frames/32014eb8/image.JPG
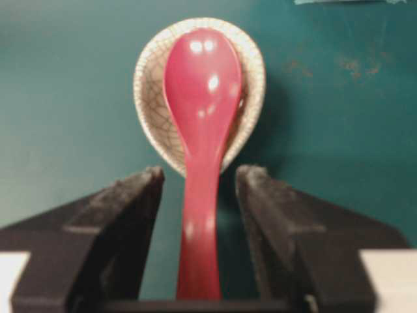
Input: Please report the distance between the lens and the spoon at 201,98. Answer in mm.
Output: 201 millimetres
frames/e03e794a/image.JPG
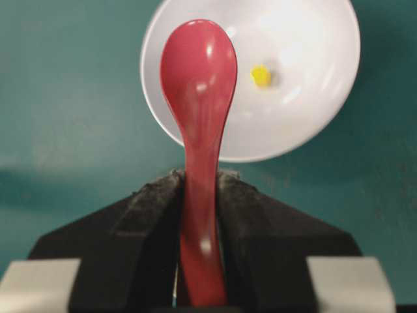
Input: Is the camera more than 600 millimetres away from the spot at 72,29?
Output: Nope
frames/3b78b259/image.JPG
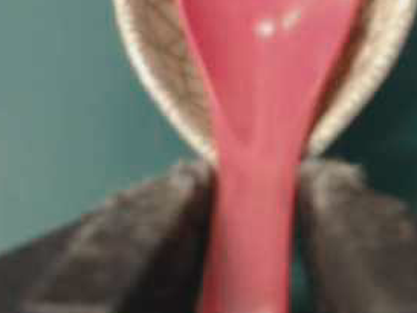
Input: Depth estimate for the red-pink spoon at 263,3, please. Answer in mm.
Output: 199 millimetres
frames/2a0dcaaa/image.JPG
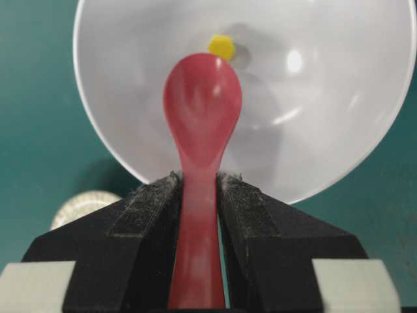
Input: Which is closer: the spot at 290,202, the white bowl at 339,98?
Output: The spot at 290,202
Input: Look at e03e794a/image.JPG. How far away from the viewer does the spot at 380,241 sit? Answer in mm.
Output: 305 millimetres
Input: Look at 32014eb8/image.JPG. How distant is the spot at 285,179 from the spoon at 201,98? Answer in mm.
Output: 56 millimetres
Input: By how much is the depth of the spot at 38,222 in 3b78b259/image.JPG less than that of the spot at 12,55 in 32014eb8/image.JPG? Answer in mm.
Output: 55 millimetres
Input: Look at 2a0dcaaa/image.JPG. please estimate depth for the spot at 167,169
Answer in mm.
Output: 196 millimetres
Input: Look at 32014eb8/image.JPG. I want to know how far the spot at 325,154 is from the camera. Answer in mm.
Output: 207 millimetres
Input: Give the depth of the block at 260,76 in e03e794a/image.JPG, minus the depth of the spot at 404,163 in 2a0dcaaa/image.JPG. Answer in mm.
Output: 92 millimetres
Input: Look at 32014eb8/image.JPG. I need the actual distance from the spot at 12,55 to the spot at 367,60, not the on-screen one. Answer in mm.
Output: 208 millimetres
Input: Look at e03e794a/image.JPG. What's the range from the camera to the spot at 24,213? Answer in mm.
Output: 402 millimetres
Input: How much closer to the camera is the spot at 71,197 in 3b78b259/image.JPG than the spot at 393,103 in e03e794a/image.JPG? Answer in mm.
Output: 115 millimetres
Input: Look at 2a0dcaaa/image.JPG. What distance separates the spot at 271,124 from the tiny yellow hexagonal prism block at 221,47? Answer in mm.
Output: 47 millimetres
